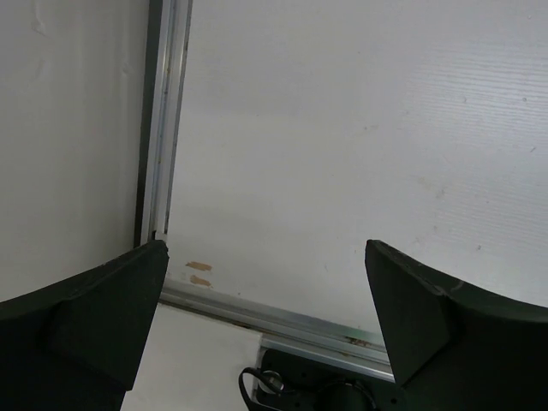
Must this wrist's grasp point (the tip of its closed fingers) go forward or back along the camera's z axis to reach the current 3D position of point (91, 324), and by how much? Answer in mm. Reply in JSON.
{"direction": "back", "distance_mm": 59}

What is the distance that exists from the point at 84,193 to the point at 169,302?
16.1 centimetres

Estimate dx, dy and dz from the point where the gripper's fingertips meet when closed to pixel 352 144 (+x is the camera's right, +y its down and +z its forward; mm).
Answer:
(81, -81, 181)

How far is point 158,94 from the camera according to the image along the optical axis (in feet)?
1.345

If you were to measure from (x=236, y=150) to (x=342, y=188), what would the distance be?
0.391 ft

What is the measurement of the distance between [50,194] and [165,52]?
0.200 m

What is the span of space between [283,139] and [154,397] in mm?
366

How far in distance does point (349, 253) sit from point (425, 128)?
14.2 cm

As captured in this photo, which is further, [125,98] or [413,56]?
[125,98]

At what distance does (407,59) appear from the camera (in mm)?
304

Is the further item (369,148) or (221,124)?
(221,124)

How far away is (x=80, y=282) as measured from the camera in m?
0.095

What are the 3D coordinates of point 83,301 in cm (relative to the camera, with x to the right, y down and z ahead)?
(-5.0, 2.4, 8.6)

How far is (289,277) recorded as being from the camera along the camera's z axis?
0.368 m

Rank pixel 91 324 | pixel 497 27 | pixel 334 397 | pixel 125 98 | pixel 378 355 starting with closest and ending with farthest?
pixel 91 324, pixel 497 27, pixel 334 397, pixel 378 355, pixel 125 98

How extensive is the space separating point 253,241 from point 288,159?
97 mm

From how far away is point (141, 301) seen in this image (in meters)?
0.123

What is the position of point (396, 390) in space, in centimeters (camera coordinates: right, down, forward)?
(4.0, 5.9, 11.0)

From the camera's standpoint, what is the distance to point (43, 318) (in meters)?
0.072

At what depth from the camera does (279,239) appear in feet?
1.193

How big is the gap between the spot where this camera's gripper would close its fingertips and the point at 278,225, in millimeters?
212

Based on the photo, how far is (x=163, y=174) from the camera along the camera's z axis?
15.91 inches

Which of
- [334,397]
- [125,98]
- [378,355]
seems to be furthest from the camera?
[125,98]

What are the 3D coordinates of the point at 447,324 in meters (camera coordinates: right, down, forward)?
(0.039, 0.026, 0.075)

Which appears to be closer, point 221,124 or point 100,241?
point 221,124

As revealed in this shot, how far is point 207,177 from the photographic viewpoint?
37.1 centimetres

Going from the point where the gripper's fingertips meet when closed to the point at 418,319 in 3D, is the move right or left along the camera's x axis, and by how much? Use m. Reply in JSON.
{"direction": "right", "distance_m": 0.045}
